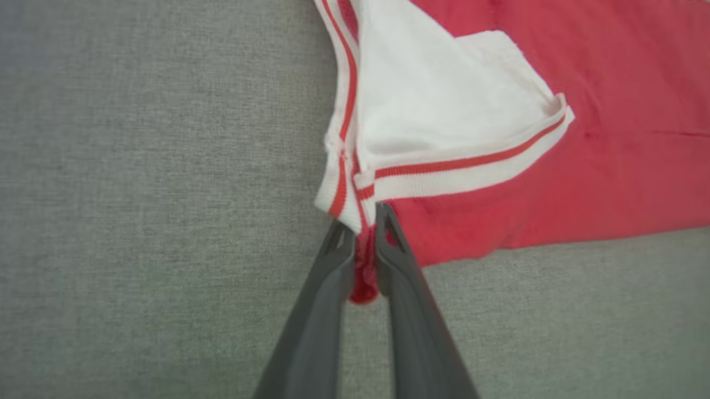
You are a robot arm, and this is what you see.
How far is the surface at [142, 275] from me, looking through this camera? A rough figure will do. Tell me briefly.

Approximately 11 centimetres.

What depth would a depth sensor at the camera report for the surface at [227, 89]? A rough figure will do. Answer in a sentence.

The surface at [227, 89] sits about 13 centimetres away.

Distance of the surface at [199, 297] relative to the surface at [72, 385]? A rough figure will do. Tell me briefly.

Just about 6 centimetres.

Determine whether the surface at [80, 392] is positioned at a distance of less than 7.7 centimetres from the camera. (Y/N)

N

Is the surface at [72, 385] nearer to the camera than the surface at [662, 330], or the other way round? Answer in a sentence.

The surface at [72, 385] is the nearer one.

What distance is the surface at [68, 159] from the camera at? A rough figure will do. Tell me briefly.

Roughly 11 centimetres from the viewpoint.

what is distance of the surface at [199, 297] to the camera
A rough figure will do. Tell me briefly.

11 centimetres.

